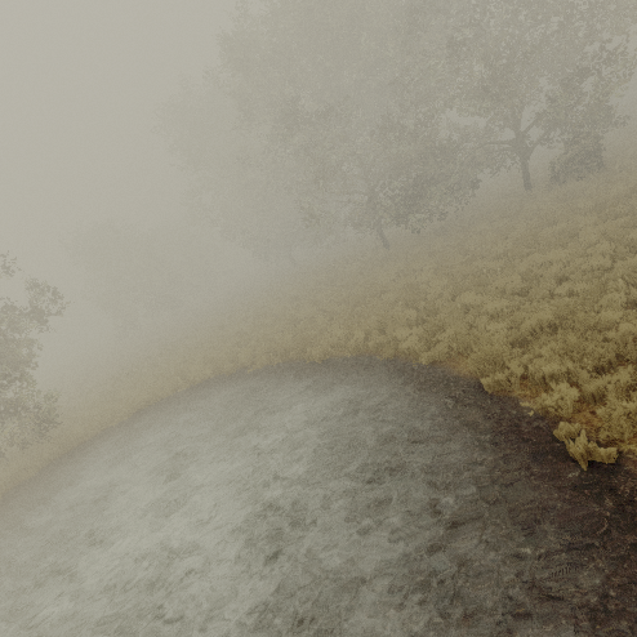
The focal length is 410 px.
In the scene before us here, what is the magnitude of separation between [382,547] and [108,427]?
587 inches

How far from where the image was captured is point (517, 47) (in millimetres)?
23077

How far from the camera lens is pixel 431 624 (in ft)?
13.6

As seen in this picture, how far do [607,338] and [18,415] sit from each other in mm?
18641

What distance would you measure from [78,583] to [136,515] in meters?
1.74

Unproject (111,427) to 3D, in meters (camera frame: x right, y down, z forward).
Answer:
(-8.57, 4.55, 16.53)

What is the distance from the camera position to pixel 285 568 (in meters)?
5.74

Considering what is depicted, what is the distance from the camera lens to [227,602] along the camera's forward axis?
5555 millimetres

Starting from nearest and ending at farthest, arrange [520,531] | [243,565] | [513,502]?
[520,531] → [513,502] → [243,565]

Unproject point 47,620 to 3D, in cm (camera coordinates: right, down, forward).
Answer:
(-480, 535, 673)

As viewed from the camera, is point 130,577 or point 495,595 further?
point 130,577

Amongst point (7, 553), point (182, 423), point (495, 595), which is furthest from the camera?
point (182, 423)

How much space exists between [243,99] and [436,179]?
40.3 feet

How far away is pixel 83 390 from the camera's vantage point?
27218mm

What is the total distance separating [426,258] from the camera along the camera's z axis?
67.9 feet

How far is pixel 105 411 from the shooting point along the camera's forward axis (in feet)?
58.5

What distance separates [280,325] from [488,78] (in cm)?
1540

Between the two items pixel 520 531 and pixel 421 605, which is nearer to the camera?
pixel 421 605

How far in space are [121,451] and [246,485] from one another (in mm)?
7212

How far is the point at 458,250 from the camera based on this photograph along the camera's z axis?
18.4 m

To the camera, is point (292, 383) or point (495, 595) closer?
point (495, 595)

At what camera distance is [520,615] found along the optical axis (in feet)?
12.8

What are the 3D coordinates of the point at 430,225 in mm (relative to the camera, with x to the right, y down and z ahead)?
(7836, -6442, 30006)
